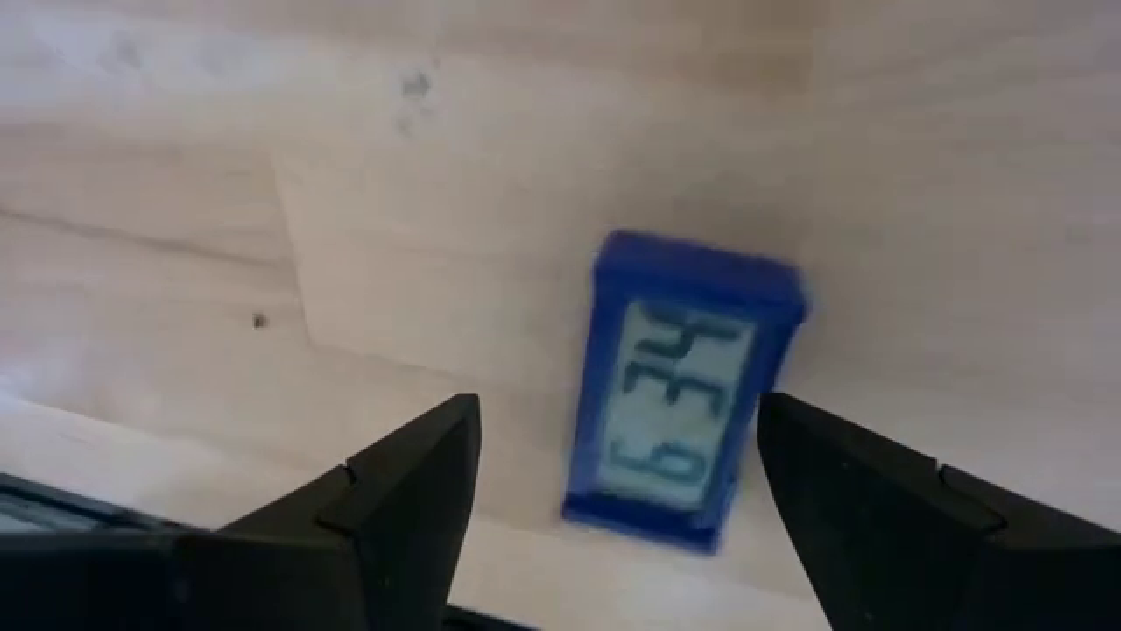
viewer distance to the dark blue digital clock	0.10 m
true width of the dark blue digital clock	0.03 m
